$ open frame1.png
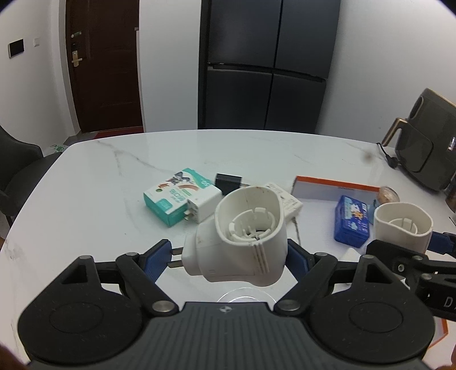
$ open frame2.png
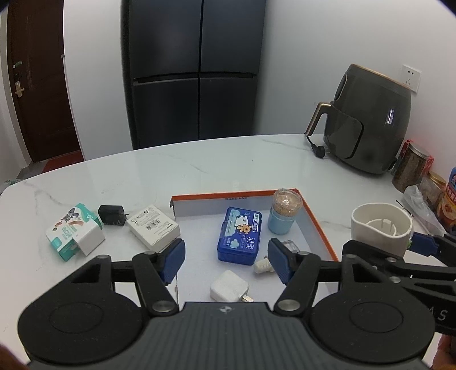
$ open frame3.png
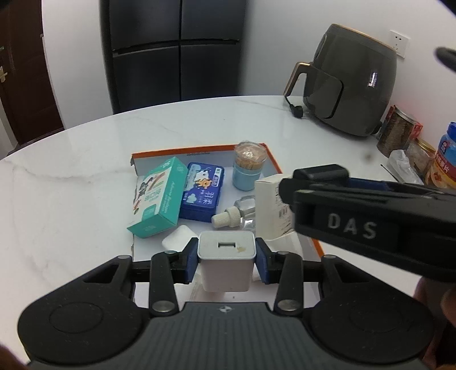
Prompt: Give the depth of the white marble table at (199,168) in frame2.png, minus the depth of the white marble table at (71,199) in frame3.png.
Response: 0.190 m.

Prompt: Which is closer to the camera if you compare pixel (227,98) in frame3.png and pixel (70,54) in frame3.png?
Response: Pixel (227,98) in frame3.png.

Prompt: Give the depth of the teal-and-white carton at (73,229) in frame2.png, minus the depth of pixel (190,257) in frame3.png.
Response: 0.172 m.

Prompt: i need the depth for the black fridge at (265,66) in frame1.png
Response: 1.070 m.

